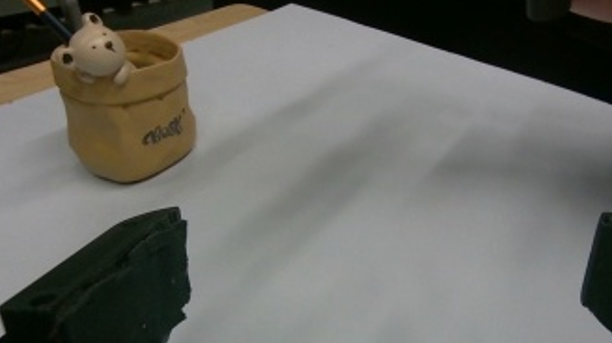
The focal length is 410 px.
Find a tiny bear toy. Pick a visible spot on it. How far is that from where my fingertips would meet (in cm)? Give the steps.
Where the fingertips would meet: pixel (381, 237), depth ≈ 11.4 cm
Tiny bear toy: pixel (92, 54), depth ≈ 21.7 cm
Forward = object depth - fingertip depth = 21.7 - 11.4 = 10.3 cm
Right of the fingertips ≈ -14.7 cm
Down from the fingertips ≈ -9.2 cm
Distance = √(forward² + right² + down²) = √(10.3² + (-14.7)² + (-9.2)²) = 20.2 cm
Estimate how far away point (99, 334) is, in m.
0.061
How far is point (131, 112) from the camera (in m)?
0.252
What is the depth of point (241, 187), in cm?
29.4
